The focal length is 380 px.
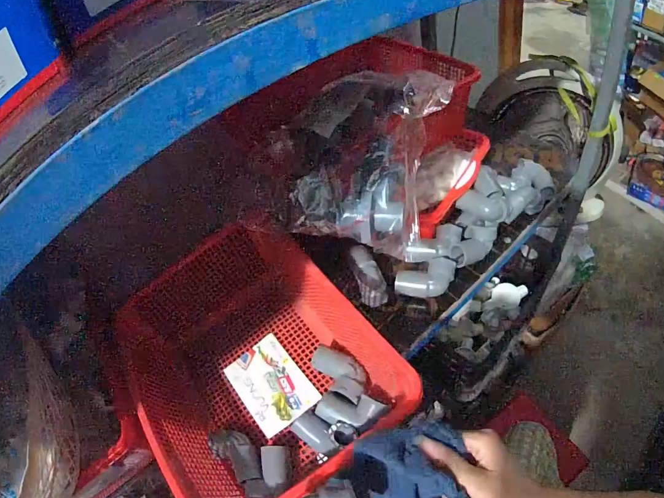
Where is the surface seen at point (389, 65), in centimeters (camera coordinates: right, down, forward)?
(7.8, -27.6, 51.4)

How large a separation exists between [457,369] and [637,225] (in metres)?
1.518

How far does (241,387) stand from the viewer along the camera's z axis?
1.538 ft

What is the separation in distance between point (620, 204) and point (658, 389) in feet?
3.361

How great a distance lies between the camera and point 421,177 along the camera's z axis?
1.795 ft

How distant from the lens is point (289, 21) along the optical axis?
0.147 meters

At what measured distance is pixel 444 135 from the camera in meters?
0.552

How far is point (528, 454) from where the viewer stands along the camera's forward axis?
55.1 cm

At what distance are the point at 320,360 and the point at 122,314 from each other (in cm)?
29.7

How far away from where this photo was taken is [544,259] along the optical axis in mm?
711

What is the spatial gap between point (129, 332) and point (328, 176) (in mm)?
370

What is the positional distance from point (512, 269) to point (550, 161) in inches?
11.19

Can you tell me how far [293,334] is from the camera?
50.4 cm

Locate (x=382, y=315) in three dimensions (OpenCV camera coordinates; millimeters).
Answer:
(67, 90, 498)

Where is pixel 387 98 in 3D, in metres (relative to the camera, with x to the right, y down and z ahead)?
(0.059, -0.173, 0.403)

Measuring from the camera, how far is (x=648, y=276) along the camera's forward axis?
4.327ft

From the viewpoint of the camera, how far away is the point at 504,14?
2.251 m
